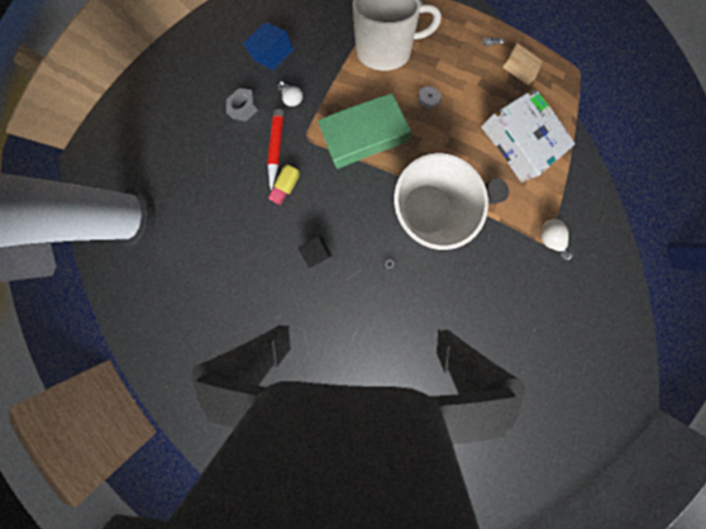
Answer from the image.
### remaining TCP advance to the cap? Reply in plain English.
The cap is 0.162 m ahead.

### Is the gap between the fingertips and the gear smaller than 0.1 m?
no

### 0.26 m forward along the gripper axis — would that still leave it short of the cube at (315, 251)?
no

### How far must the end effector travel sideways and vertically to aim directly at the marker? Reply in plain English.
Move 0.119 m left and 0.168 m up to align with the marker.

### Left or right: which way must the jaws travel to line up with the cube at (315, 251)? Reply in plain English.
Hmm, left.

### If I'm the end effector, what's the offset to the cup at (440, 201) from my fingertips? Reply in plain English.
It's 0.081 m right, 0.095 m up and 0.177 m forward.

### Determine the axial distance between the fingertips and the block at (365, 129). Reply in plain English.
0.148 m along the approach axis.

